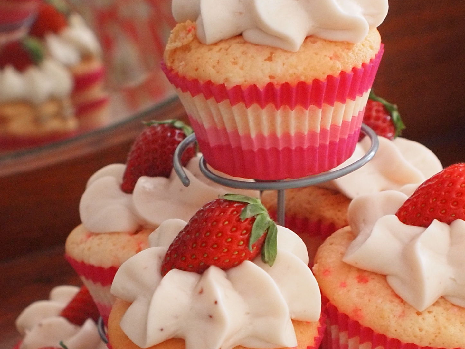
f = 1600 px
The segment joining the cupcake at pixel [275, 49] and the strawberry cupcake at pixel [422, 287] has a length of 8.8 centimetres.
